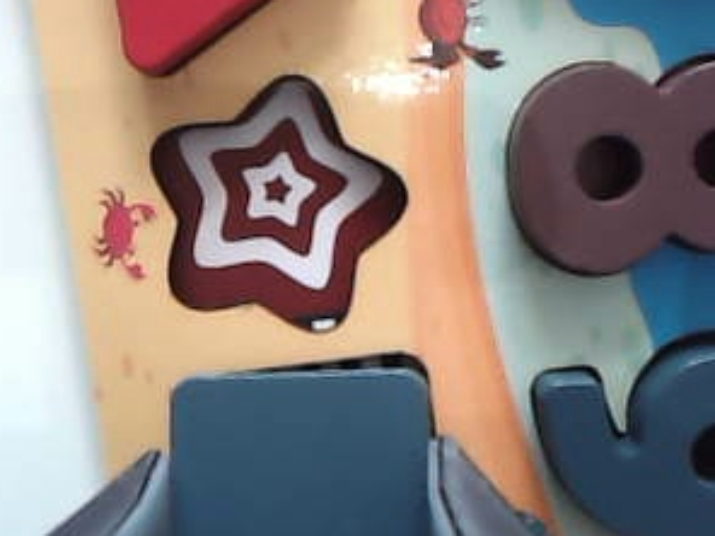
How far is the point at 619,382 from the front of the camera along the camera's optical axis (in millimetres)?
151

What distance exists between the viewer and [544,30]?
146 mm

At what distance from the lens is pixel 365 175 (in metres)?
0.152

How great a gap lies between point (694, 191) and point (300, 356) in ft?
0.186

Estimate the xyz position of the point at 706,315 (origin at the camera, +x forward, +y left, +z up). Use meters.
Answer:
(0.150, -0.048, -0.006)

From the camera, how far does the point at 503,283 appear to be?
5.91 inches

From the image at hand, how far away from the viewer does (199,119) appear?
14.7 cm

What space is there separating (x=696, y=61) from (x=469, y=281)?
0.136 feet

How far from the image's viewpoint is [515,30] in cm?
14.6

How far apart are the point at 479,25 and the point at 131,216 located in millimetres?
53

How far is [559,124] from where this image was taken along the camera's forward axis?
14.1cm

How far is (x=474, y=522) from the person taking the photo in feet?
0.347

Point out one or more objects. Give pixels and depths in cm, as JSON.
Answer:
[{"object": "board", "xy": [426, 146], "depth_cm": 14.8}, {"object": "cube", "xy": [300, 505], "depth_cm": 13.1}]

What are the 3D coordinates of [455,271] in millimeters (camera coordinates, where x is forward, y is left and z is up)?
(150, -13, 0)
